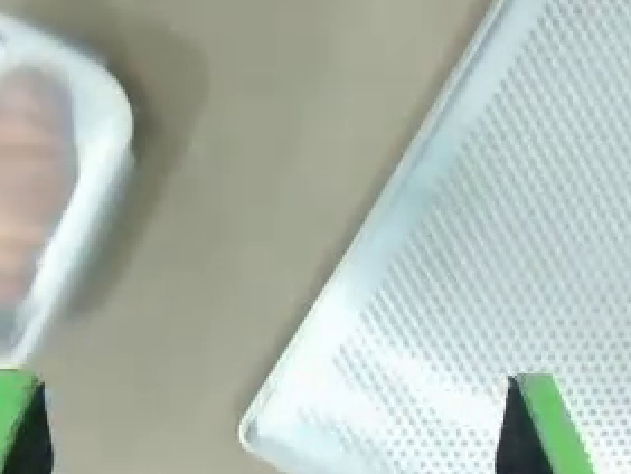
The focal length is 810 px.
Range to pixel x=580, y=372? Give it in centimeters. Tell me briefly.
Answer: Pixel x=580, y=372 sits 45.8 centimeters from the camera.
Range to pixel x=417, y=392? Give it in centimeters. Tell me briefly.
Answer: Pixel x=417, y=392 sits 47.2 centimeters from the camera.
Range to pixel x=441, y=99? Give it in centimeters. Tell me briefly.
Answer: Pixel x=441, y=99 sits 43.1 centimeters from the camera.
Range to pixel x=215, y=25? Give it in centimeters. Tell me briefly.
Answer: Pixel x=215, y=25 sits 44.5 centimeters from the camera.
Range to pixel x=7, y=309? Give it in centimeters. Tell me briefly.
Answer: Pixel x=7, y=309 sits 47.6 centimeters from the camera.
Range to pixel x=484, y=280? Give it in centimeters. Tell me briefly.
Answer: Pixel x=484, y=280 sits 45.5 centimeters from the camera.
